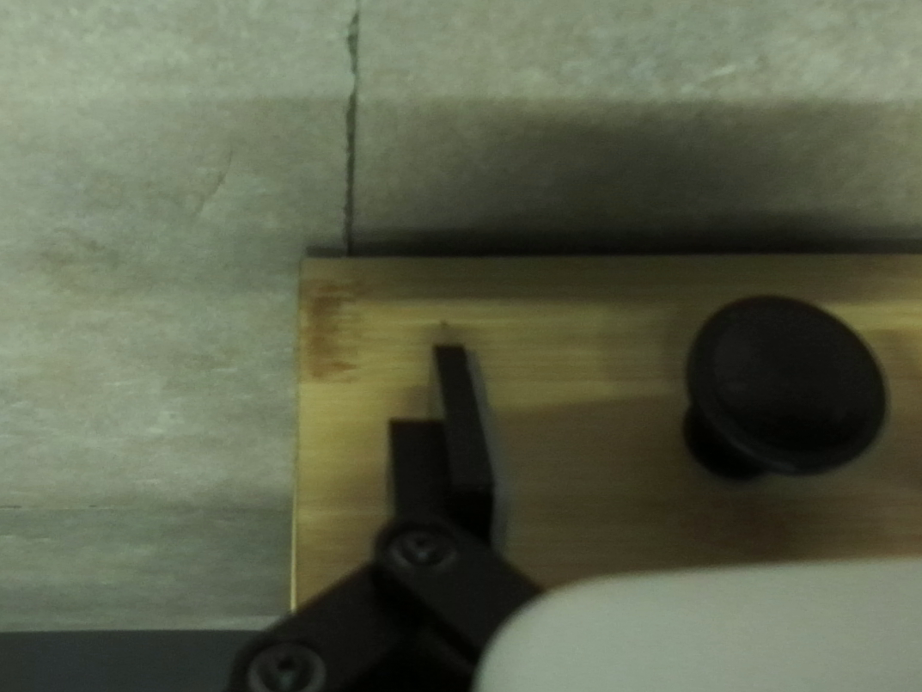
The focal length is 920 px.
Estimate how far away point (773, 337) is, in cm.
15.7
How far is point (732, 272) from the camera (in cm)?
18.0
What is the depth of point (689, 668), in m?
0.072
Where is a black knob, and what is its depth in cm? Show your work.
Location: (787, 386)
Opposite edges: (686, 387), (886, 387)
Size in pixels = 886 − 686 = 200 px
True size ≈ 3.2 cm
Depth = focal length × true size ÷ size in pixels = 920 × 3.2 ÷ 200 = 14.7 cm
